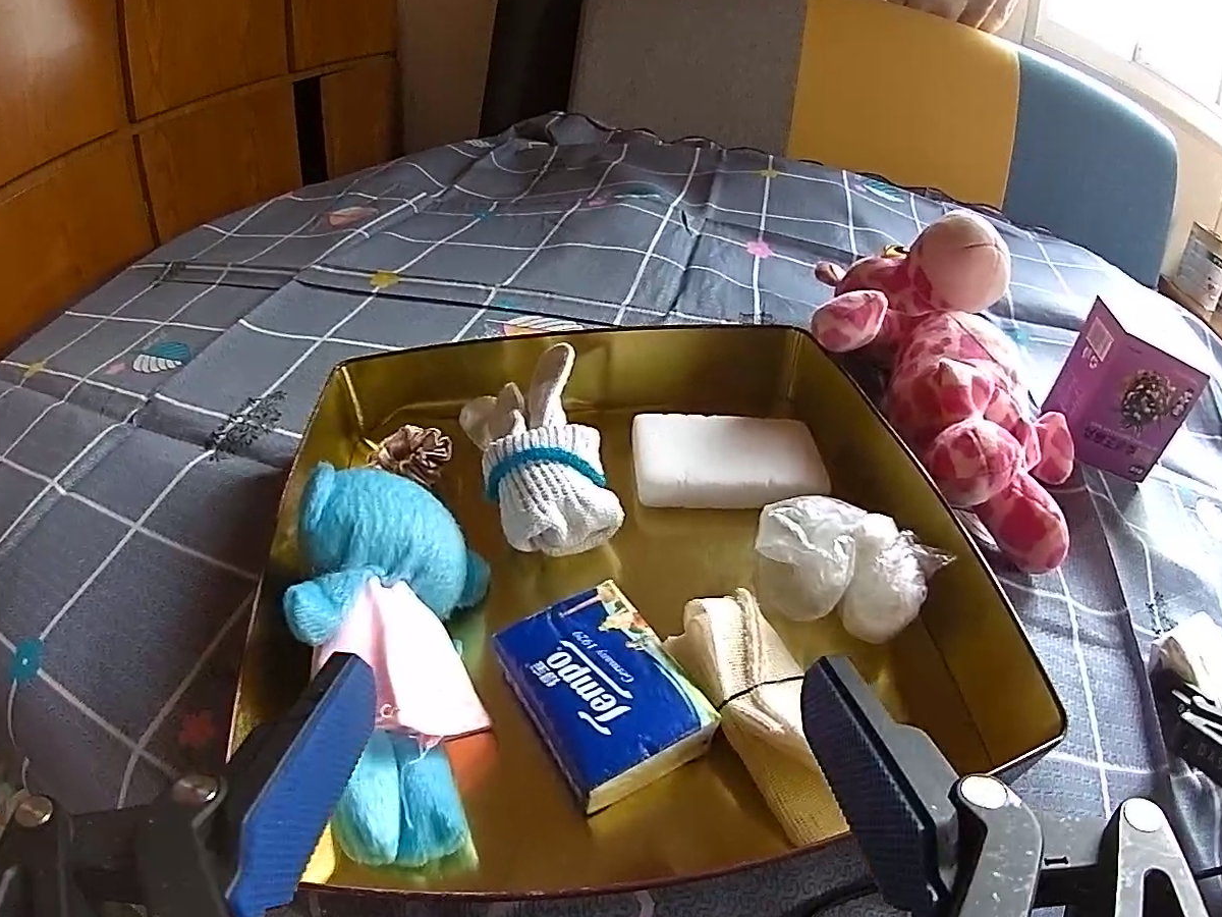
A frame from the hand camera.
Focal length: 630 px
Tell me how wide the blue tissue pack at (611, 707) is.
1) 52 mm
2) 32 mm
1) 52 mm
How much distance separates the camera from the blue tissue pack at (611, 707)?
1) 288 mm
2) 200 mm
2) 200 mm
